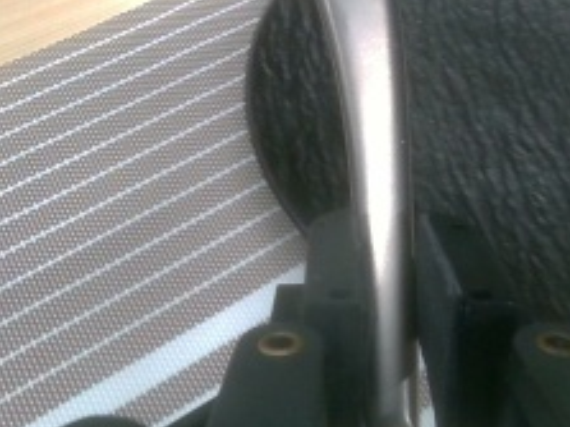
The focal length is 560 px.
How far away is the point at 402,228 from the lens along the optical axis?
90 mm

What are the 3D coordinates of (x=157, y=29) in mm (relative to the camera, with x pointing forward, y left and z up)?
(258, 57, 84)

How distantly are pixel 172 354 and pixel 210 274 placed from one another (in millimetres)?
31

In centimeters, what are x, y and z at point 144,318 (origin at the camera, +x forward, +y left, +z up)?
(20.1, 4.9, -3.7)

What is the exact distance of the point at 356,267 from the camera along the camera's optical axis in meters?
0.09

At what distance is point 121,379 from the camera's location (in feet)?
0.63

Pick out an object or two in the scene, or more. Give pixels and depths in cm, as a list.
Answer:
- striped placemat (52, 208): 22.2 cm
- slim silver metal utensil (369, 83): 9.5 cm

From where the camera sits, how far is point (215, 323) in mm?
198

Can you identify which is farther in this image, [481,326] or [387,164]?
[387,164]

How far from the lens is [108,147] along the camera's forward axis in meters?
0.23

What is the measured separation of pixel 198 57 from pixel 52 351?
135 mm

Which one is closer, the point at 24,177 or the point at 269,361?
the point at 269,361

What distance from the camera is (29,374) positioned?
0.635ft

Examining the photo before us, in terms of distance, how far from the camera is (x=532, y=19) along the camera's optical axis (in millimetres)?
239

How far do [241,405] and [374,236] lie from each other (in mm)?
39

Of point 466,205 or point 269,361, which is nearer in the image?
point 269,361

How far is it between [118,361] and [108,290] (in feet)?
0.09

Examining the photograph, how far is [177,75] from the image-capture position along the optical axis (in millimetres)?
247
